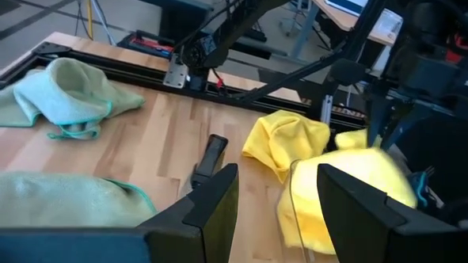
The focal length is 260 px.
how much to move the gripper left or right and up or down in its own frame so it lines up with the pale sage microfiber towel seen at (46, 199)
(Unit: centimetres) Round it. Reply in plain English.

It's 30 centimeters left and 15 centimeters down in the gripper's frame.

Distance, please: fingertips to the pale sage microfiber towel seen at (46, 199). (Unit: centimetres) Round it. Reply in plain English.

39 centimeters.

